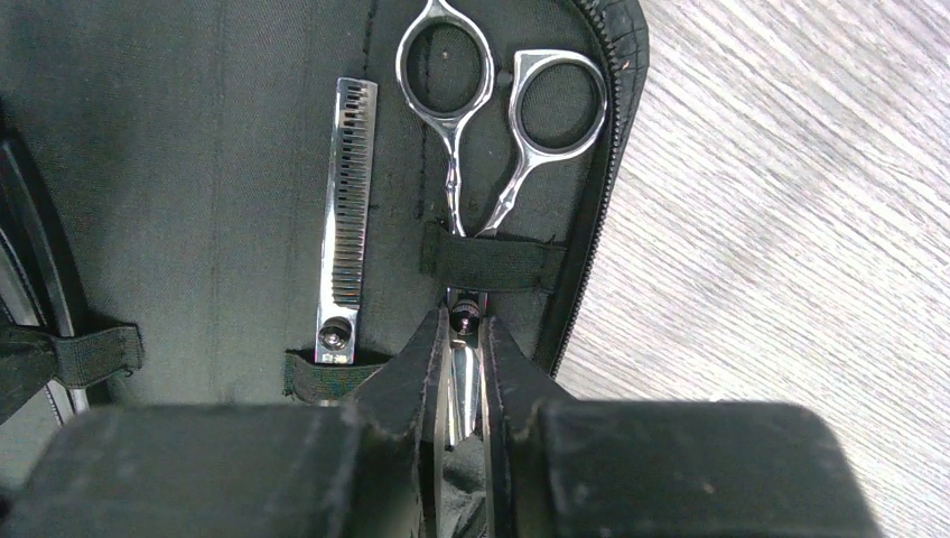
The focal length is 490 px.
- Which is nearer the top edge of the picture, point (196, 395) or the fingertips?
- The fingertips.
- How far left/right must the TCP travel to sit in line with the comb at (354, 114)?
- 0.03 m left.
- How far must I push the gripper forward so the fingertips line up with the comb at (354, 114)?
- 0.04 m.
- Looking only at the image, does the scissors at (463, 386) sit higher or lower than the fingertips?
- Lower.
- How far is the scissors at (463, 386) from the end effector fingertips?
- 0.03 m.
